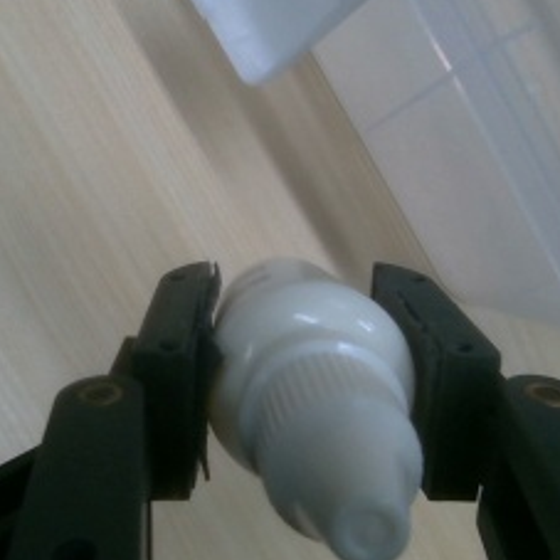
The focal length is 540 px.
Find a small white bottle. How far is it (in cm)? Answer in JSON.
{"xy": [312, 386], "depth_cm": 6.9}
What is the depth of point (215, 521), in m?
0.22
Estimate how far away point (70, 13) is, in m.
0.20
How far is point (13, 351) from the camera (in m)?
0.21
